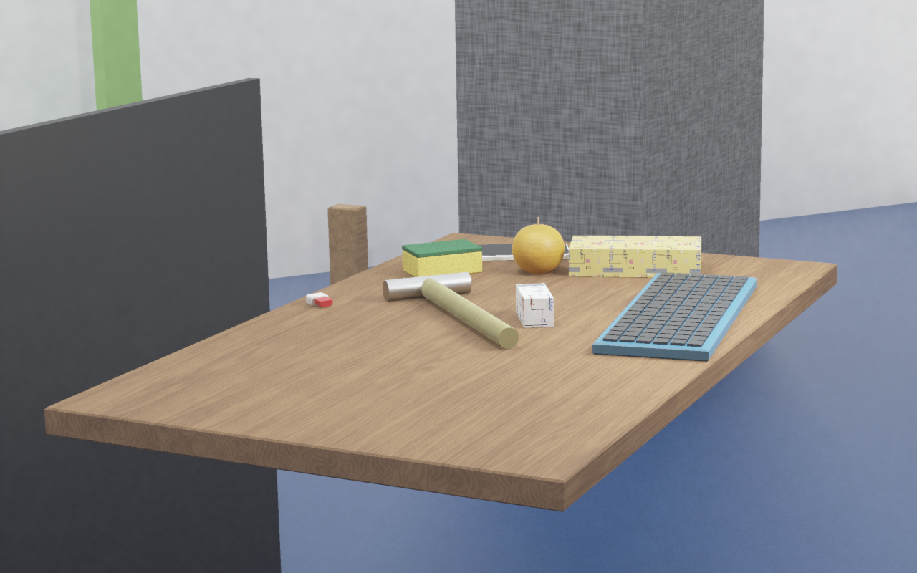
Input: From where this photo was taken, how far away is the box at column 633, row 256? Spell it out.
Output: Two hundred thirty-nine centimetres.
Input: Work out how far the keyboard at column 677, row 317 is from the camera's viewpoint. Spell it out.
Output: Two hundred twelve centimetres.
Input: Can you tell how far the spot at pixel column 488, row 347 is from the camera? Spell it out.
Output: Two hundred seven centimetres.
Input: what is distance of the hammer at column 452, row 303 to the camera
Spell it out.
Output: Two hundred twenty centimetres.
Input: What's the depth to the spot at pixel column 418, row 266? Spell it out.
Output: Two hundred forty centimetres.
Input: camera to the spot at pixel column 817, row 98 distance pls
Spell it out.
Output: Five hundred ninety-eight centimetres.
